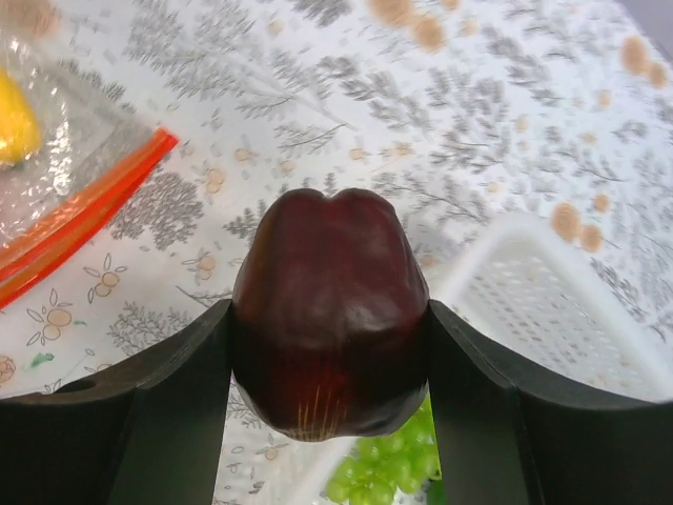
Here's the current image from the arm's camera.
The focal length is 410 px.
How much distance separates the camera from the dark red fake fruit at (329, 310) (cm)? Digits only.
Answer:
12.0
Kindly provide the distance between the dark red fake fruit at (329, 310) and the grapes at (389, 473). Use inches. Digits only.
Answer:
9.6
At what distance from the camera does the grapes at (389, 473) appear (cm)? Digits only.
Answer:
30.8
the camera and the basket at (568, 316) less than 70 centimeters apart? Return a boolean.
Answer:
true
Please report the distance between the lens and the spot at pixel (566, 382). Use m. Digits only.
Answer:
0.075
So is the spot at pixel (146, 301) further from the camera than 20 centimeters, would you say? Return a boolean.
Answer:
true
